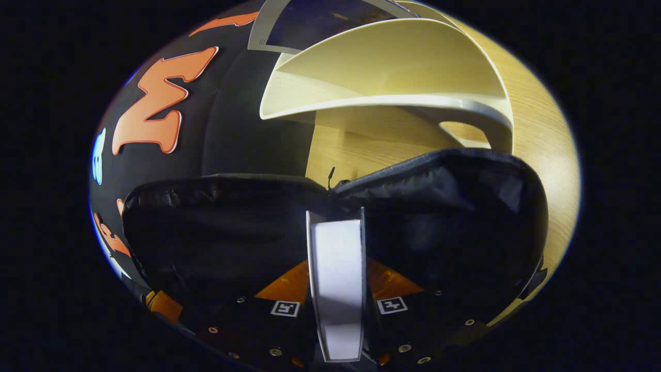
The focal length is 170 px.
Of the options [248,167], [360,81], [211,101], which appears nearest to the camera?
[360,81]

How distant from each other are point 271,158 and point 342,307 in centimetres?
43.1

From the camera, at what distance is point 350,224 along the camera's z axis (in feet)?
0.31

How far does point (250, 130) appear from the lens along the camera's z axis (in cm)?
35.7

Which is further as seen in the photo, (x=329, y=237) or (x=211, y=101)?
(x=211, y=101)

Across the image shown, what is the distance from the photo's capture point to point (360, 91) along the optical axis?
0.728ft

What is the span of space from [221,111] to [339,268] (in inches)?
16.89

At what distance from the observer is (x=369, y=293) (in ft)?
0.27

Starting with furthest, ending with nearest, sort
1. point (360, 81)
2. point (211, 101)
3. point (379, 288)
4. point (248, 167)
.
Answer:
point (248, 167) > point (211, 101) > point (360, 81) > point (379, 288)

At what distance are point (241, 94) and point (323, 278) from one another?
0.45 metres

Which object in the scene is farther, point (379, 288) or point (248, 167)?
point (248, 167)

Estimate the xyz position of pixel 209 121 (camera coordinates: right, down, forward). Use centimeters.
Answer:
(-29.0, -18.6, 28.0)

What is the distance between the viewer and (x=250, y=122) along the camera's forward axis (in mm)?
346

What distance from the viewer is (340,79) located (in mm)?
191

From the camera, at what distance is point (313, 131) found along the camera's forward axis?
0.48 metres

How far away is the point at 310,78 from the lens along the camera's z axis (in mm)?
183

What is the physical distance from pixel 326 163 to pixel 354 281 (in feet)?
1.14

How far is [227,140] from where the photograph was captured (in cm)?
33.1

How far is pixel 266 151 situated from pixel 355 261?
1.346ft

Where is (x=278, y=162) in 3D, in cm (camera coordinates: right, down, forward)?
(-15.3, -9.0, 44.9)

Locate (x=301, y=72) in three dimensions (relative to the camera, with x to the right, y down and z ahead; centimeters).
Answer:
(-4.1, -18.2, 16.8)

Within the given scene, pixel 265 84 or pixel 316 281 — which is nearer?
pixel 316 281

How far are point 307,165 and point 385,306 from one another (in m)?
0.48
